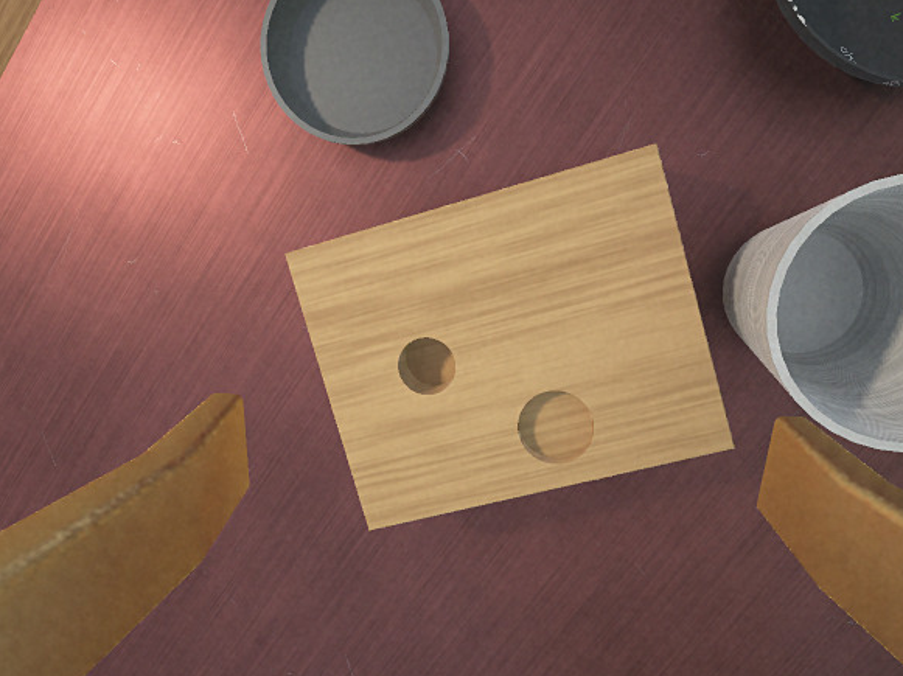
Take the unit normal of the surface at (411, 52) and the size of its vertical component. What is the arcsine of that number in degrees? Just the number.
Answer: 90
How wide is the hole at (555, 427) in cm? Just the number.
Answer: 3
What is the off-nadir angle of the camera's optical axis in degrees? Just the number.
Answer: 13
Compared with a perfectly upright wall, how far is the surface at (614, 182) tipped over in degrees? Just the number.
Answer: 90
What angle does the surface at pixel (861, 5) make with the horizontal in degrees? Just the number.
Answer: 1
